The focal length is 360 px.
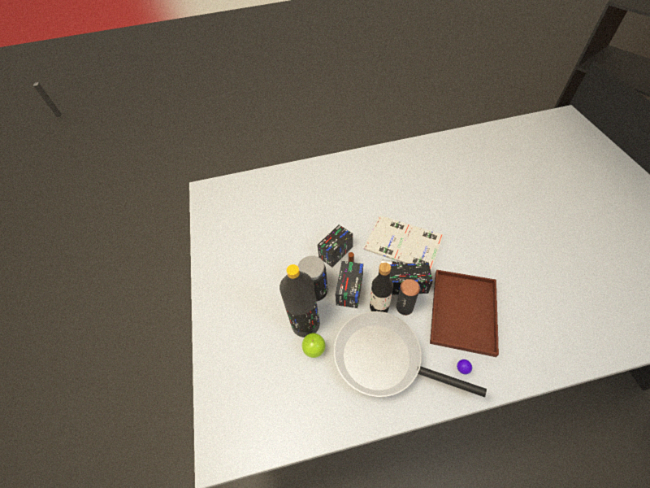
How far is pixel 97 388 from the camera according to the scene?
5.848 feet

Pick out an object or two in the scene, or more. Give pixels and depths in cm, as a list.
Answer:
- ball [464,367]: 97.4 cm
- jar [316,273]: 104.8 cm
- pan [384,356]: 103.7 cm
- book [403,241]: 126.2 cm

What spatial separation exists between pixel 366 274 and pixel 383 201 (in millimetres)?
335

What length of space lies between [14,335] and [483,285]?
93.24 inches

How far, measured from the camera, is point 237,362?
3.464 ft

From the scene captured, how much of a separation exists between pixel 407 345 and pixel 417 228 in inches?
17.00

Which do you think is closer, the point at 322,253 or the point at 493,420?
the point at 322,253

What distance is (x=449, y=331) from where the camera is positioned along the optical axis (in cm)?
107.1

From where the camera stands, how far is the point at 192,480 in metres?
1.533

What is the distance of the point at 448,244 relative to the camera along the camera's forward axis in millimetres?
1257

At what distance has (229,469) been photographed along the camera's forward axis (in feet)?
2.948

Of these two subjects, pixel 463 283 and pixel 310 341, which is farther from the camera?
pixel 463 283

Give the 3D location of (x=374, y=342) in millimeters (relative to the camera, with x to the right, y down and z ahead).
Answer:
(146, 286, 1064)

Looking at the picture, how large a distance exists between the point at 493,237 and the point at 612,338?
43.5 cm

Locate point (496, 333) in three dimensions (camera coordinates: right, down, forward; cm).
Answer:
(48.9, 25.7, 104.1)

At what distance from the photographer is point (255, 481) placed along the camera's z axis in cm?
151.8

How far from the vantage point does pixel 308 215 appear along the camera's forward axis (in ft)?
4.502

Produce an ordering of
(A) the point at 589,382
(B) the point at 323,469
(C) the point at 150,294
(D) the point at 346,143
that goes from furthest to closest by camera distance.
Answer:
1. (D) the point at 346,143
2. (C) the point at 150,294
3. (A) the point at 589,382
4. (B) the point at 323,469
